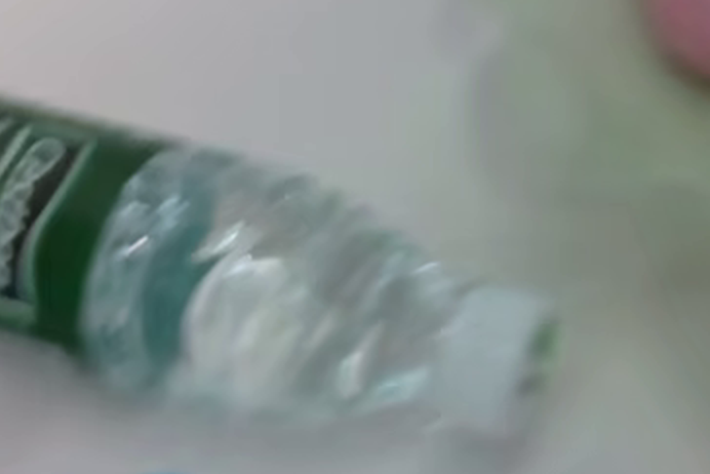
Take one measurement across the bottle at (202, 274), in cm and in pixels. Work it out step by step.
Physical size ≈ 5.6 cm
Edges: (172, 396), (233, 156)
Size in pixels = √((233 - 172)² + (396 - 156)²) = 248 px
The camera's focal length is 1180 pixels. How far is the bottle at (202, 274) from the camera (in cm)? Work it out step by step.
Depth = focal length · physical size / size in pixels = 1180 · 5.6 / 248 = 26.6 cm
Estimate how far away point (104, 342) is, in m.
0.263
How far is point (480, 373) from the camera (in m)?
0.254
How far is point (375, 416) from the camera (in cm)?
29.5
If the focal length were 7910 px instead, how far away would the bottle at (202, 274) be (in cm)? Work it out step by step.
Depth = focal length · physical size / size in pixels = 7910 · 5.6 / 248 = 178.6 cm
